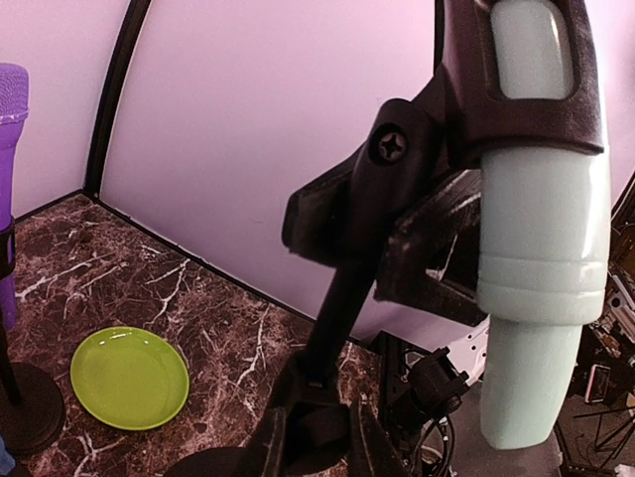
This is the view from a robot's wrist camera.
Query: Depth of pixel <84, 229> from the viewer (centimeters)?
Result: 53.5 centimeters
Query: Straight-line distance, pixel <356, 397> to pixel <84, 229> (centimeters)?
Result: 56.2 centimeters
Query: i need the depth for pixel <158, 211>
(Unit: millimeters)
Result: 678 millimeters
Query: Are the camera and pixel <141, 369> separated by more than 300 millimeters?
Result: yep
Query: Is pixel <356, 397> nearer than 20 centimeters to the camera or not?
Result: nope
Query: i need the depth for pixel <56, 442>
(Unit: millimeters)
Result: 247 millimeters
